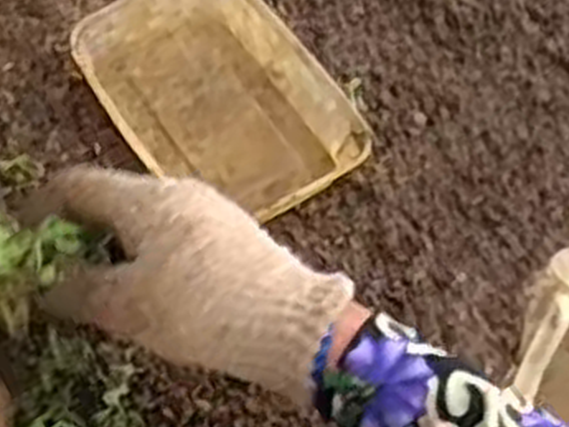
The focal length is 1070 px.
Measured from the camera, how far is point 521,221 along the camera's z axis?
649 mm

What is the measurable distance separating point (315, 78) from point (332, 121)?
0.027 m

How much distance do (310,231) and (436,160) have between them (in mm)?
97

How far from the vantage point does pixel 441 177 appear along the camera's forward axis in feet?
2.173

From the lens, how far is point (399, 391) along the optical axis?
16.60 inches

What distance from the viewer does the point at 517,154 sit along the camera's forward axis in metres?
0.677

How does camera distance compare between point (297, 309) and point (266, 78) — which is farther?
point (266, 78)

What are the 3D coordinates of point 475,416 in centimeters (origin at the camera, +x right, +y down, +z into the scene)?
(7.1, 7.7, 41.9)

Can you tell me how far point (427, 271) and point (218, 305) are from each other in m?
0.216

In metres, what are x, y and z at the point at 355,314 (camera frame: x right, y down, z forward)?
(0.028, 0.041, 0.442)

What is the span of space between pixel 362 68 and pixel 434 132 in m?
0.064

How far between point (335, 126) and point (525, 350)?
0.164 metres

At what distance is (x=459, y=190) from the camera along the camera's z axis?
658 millimetres

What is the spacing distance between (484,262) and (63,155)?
25.3 cm

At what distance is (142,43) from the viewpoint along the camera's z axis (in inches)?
26.49

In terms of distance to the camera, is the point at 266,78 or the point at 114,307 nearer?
the point at 114,307

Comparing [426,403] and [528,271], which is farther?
[528,271]

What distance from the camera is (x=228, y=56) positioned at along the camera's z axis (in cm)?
67.8

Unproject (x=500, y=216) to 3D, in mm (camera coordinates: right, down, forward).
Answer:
(125, 2, 649)

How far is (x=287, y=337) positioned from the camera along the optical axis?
42.8 centimetres

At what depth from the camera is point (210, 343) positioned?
435mm
